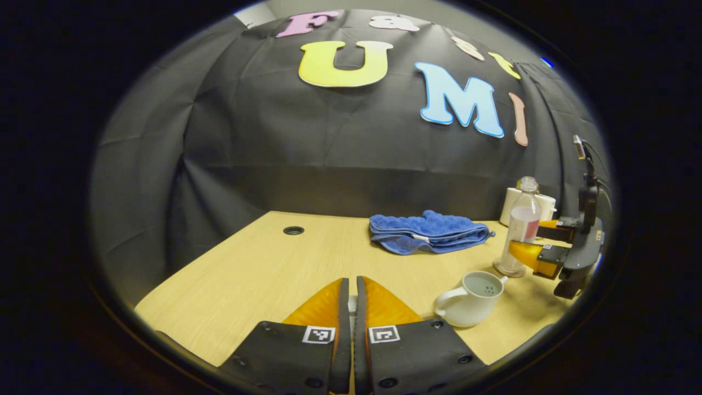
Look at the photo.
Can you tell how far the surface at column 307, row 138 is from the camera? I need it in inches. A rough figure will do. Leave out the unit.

19

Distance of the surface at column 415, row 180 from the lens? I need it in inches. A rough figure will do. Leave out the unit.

21

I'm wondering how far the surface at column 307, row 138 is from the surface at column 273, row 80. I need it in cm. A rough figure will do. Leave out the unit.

28

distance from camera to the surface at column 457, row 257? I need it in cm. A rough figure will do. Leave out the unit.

33

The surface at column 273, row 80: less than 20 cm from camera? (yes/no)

No

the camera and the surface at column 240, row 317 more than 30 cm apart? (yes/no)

No

